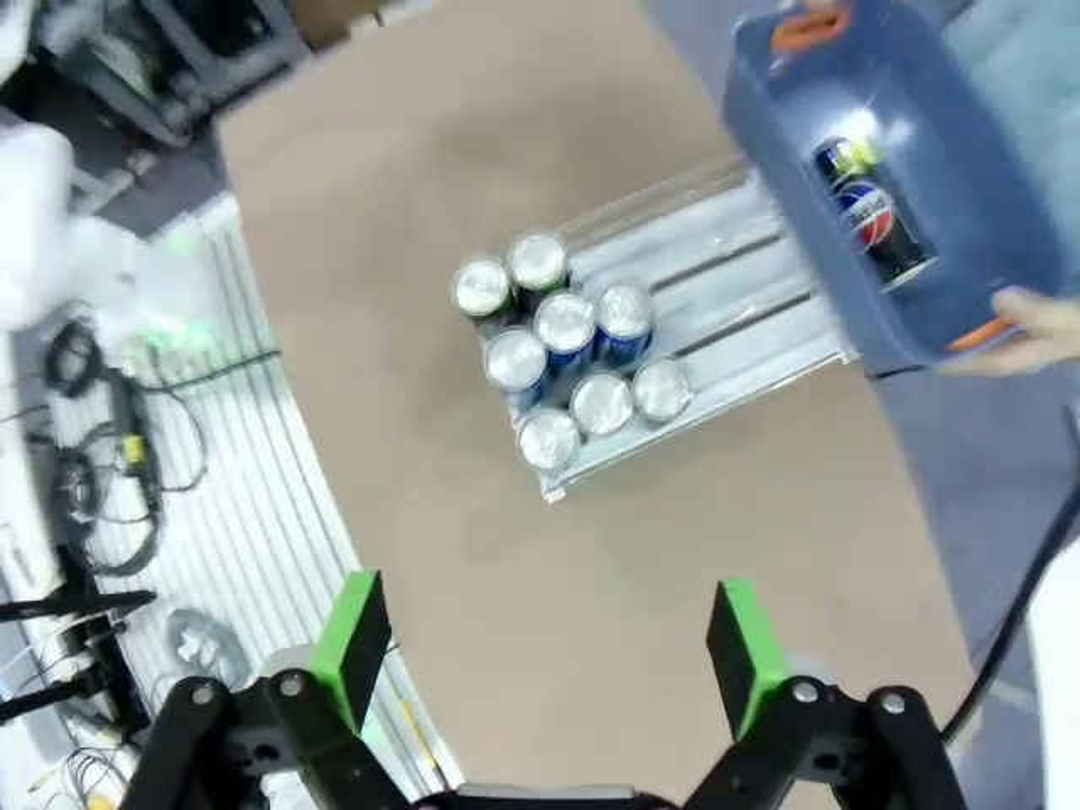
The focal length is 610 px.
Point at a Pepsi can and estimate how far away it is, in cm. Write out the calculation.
Position in the image: (625, 307)
Edge pixels: (597, 325), (653, 327)
Size in pixels = √((653 - 597)² + (327 - 325)²) = 56 px
Physical size ≈ 4.7 cm
Distance from the camera = focal length × physical size / size in pixels = 610 × 4.7 / 56 = 51.2 cm
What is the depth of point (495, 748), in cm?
60.9
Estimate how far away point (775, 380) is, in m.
0.62
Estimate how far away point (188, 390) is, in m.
0.82
